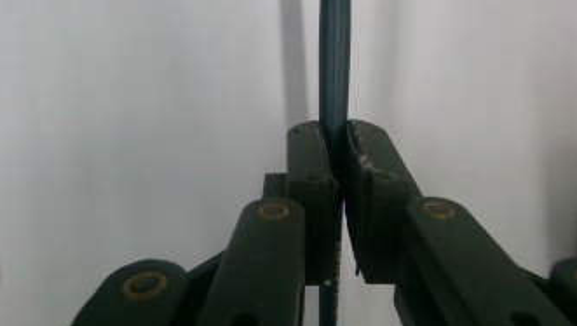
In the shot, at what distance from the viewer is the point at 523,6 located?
13.3cm

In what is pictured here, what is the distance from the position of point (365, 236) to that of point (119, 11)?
0.118m

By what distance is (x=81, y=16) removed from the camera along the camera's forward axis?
13.6 centimetres

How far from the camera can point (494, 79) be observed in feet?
0.439

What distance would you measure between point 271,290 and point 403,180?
0.033 meters

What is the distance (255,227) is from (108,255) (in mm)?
97

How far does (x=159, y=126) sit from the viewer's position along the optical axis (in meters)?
0.136

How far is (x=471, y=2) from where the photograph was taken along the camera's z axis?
13.3 cm

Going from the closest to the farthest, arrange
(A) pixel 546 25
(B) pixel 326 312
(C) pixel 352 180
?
(C) pixel 352 180
(B) pixel 326 312
(A) pixel 546 25

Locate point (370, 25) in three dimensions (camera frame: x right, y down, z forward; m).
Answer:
(0.029, -0.049, 0.134)

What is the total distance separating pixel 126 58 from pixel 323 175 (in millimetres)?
99

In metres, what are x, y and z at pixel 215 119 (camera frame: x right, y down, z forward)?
(-0.026, -0.015, 0.136)

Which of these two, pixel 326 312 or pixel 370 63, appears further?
pixel 370 63

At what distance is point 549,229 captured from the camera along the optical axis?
13.4 cm

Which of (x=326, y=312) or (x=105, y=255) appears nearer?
(x=326, y=312)

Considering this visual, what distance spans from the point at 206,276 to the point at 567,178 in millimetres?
137

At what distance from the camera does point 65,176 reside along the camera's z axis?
0.451 feet

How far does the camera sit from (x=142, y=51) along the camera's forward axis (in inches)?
5.36

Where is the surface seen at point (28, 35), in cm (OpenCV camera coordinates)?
(-9.0, -4.4, 13.7)

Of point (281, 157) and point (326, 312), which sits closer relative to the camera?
point (326, 312)

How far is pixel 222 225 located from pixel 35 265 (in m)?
0.067

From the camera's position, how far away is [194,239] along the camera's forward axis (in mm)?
137

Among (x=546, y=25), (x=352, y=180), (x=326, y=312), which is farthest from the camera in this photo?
(x=546, y=25)
